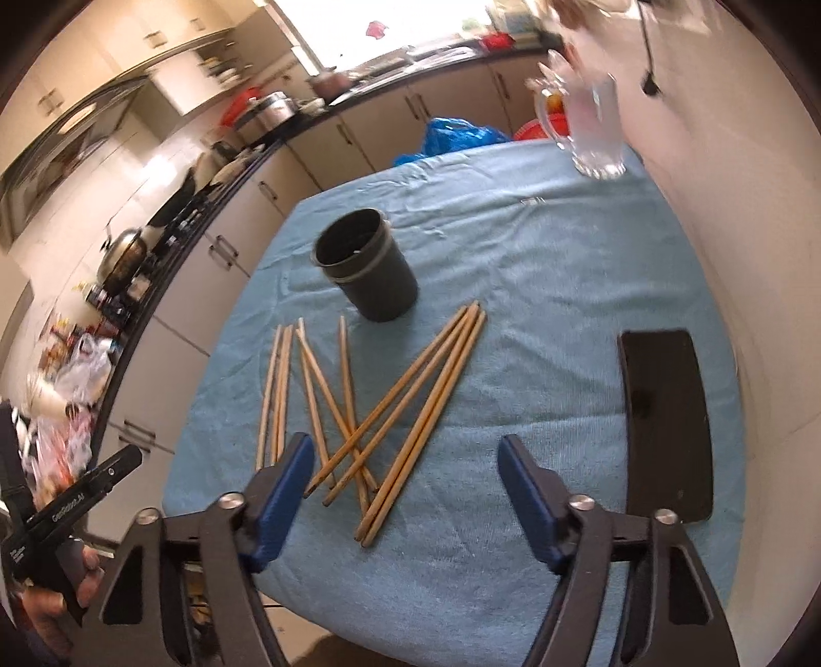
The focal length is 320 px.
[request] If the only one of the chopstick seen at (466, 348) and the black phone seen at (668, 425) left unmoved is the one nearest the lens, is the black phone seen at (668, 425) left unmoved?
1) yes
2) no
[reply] 1) yes
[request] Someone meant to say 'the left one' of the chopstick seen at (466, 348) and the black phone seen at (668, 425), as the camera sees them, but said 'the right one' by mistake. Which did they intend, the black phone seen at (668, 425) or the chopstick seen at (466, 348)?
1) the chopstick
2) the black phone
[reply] 1) the chopstick
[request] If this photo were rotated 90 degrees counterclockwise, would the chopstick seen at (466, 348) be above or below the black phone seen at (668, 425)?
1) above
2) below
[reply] 2) below
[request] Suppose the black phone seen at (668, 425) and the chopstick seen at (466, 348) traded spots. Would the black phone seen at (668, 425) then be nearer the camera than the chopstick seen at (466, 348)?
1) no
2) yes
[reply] 1) no
